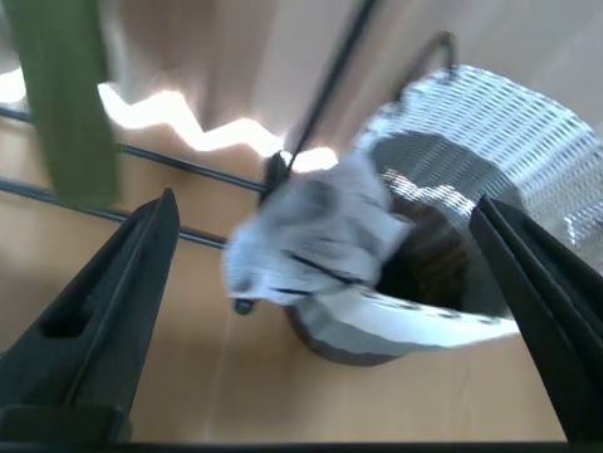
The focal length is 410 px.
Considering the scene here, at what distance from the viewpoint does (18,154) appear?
0.72 m

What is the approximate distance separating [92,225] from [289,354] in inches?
16.87

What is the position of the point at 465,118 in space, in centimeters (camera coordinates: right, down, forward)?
(28.2, -18.4, 70.5)

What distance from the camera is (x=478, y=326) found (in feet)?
1.32

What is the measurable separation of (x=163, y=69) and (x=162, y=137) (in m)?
0.14

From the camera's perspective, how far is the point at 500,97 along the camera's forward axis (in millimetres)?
667

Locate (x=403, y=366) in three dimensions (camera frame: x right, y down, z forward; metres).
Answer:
(0.206, 0.282, 0.825)

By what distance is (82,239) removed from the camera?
716mm

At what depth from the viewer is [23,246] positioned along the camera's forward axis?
2.216 feet

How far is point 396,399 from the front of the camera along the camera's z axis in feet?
2.60

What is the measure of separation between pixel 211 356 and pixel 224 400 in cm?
7.7

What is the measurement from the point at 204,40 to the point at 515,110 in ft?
1.80

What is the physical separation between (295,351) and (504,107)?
1.839 ft

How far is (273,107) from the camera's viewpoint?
88.0 centimetres

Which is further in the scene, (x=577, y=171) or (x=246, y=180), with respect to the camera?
(x=246, y=180)

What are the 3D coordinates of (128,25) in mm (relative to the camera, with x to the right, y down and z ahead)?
(-313, -363, 737)

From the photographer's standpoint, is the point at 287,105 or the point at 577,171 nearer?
the point at 577,171

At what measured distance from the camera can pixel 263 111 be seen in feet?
2.94

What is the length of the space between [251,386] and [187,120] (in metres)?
0.57

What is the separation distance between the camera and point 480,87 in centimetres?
65.7
